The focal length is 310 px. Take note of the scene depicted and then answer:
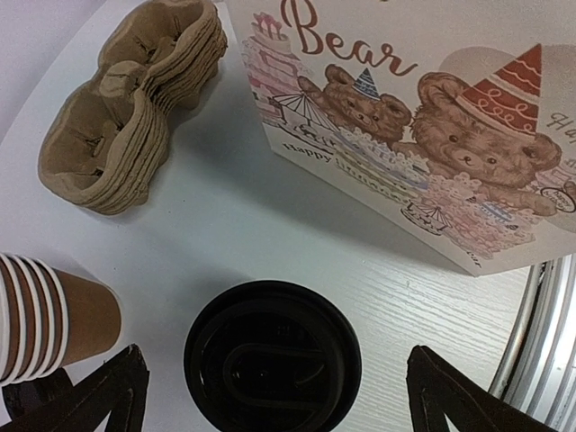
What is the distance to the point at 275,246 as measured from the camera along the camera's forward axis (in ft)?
0.800

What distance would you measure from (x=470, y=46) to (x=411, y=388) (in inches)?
4.33

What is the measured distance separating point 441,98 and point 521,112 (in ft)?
0.096

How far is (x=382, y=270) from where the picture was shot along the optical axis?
8.92 inches

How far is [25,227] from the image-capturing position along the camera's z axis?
0.960 feet

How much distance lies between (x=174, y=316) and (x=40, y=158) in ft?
0.588

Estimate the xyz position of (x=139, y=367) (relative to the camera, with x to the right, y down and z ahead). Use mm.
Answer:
(-48, 53, 87)

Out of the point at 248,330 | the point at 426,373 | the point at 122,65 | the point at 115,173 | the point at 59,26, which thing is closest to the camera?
the point at 426,373

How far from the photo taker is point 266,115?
8.24 inches

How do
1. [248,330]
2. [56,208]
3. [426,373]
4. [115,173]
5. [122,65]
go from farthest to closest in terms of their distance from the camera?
[56,208], [122,65], [115,173], [248,330], [426,373]

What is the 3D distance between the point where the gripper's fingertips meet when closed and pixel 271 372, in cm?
3.6

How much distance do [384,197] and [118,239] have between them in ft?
0.788

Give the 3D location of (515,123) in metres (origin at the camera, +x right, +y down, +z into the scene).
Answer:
(0.077, -0.029, 0.077)

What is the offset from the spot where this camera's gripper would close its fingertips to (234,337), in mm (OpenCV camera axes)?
(-20, 5, 37)

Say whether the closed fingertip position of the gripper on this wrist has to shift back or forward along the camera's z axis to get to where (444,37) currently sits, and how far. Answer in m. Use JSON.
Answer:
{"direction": "back", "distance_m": 0.023}

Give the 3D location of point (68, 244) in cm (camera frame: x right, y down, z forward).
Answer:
(-22.6, 3.6, 27.5)

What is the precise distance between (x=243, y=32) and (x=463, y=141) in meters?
0.113

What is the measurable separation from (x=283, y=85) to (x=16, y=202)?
1.279 feet

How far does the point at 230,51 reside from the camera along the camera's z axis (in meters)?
0.311

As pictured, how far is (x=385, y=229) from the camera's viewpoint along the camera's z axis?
23.4cm

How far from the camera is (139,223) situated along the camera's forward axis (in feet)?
0.877

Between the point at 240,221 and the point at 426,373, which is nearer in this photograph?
the point at 426,373

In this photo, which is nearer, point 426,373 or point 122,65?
point 426,373

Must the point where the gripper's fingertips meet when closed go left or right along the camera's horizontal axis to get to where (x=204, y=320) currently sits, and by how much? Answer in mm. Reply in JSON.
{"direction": "left", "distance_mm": 36}

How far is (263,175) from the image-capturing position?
26.1cm

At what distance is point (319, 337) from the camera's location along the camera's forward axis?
0.124m
